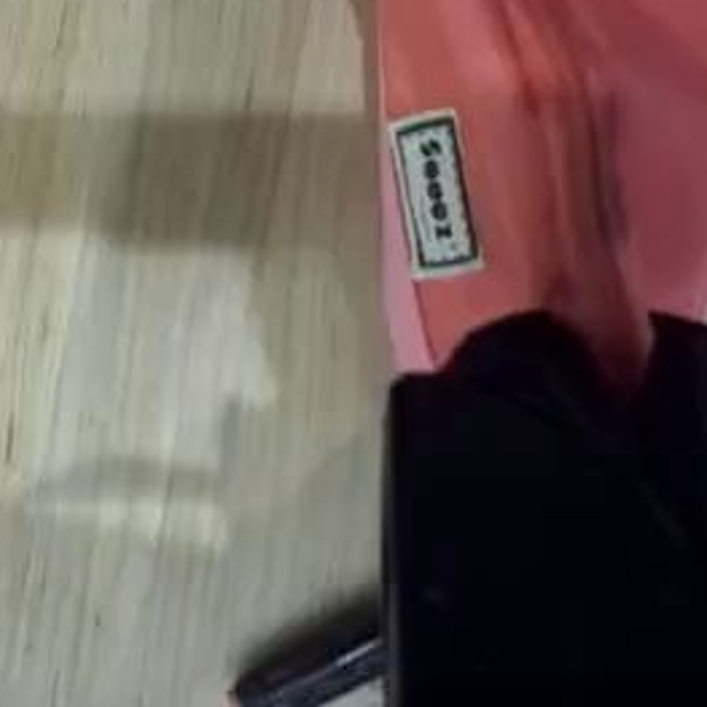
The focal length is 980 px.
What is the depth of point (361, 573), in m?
0.255
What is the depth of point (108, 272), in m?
0.248
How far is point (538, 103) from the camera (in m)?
0.190
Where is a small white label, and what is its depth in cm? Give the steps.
Location: (426, 133)
Edge pixels: (420, 113), (448, 272)
Size in the image = √((448 - 420)² + (272 - 113)²) = 161 px
Real size ≈ 3.3 cm
Depth = focal length · real size / size in the image = 980 · 3.3 / 161 = 20.1 cm
